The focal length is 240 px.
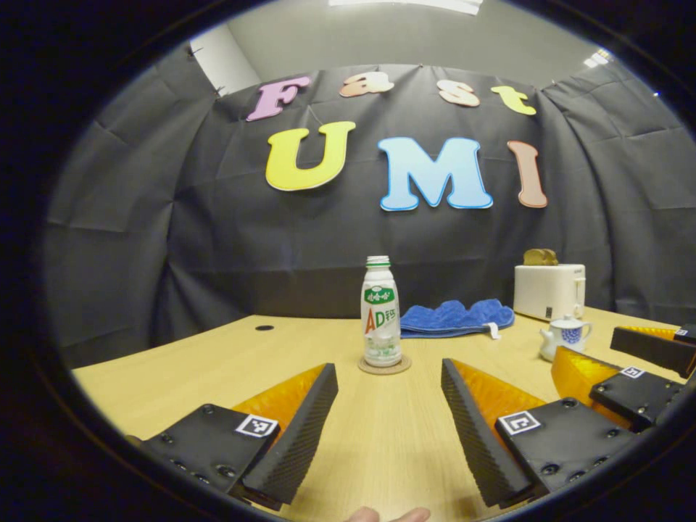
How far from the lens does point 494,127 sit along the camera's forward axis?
47.1 cm

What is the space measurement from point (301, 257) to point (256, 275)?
0.482ft

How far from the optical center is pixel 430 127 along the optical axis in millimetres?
517

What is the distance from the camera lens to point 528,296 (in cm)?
38.6

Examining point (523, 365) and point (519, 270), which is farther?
point (519, 270)

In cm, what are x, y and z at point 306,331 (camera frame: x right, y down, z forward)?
(-8.9, 16.3, 45.2)

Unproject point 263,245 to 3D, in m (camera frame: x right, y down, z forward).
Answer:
(-0.227, -0.047, 0.591)

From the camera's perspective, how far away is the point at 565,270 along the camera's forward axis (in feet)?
0.967

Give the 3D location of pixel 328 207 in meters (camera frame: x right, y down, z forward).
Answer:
(-0.052, -0.150, 0.564)

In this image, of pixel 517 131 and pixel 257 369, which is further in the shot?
pixel 517 131

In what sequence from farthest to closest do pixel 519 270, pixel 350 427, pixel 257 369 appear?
pixel 519 270, pixel 257 369, pixel 350 427

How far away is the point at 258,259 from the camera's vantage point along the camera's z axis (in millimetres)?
592

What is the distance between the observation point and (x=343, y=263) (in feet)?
1.806

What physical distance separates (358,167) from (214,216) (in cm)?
46.2

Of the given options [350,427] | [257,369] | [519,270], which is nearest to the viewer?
[350,427]

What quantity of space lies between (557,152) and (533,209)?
0.241 meters

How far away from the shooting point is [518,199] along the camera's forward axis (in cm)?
45.6

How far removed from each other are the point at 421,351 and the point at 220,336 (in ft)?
1.285

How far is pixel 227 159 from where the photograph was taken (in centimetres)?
63.7

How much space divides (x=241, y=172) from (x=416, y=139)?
20.54 inches

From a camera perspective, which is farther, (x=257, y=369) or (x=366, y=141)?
(x=366, y=141)

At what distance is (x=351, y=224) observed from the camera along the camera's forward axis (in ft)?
1.811

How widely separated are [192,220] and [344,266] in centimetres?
55.4
